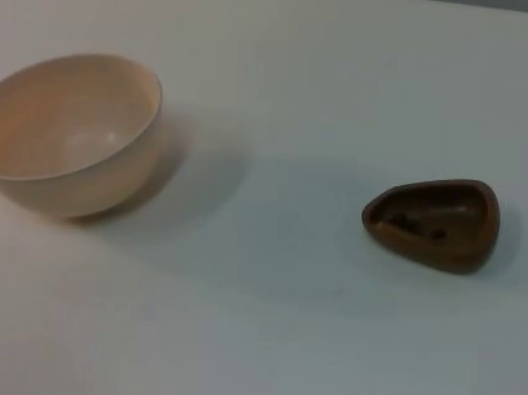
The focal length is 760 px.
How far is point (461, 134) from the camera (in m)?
0.607
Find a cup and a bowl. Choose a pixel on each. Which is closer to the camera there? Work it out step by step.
Cup: pixel (433, 224), depth ≈ 53.3 cm
Bowl: pixel (63, 133), depth ≈ 61.3 cm
Comparison: 53.3 < 61.3
Closer to the camera: cup
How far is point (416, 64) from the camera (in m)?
0.675
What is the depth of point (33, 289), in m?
0.530
